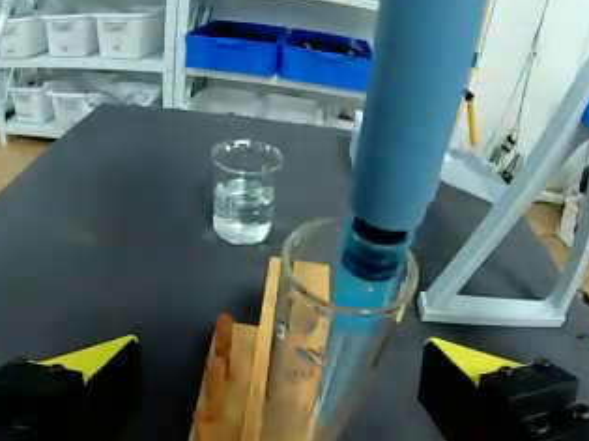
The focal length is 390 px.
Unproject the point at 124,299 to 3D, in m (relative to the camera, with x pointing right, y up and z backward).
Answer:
(-0.138, -0.066, -0.297)

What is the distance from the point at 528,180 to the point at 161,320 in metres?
0.293

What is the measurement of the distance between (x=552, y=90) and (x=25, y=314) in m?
2.825

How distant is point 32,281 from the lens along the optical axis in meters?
0.289

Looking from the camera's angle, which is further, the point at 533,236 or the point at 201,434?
the point at 533,236

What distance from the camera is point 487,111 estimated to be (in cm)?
222.5

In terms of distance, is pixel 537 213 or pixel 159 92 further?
pixel 537 213

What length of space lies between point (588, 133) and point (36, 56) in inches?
90.02

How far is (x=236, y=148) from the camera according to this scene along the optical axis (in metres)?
0.369

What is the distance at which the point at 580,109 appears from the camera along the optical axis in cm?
20.8

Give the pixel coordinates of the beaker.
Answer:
(245, 189)

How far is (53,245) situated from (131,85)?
6.191ft

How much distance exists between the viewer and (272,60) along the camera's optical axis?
1.597 m

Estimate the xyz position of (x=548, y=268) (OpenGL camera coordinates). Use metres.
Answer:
(0.310, -0.061, -0.408)

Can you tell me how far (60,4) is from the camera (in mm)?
1874

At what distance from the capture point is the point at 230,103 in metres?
2.043

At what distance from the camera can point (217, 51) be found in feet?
5.199

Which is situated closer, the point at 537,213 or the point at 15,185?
the point at 15,185
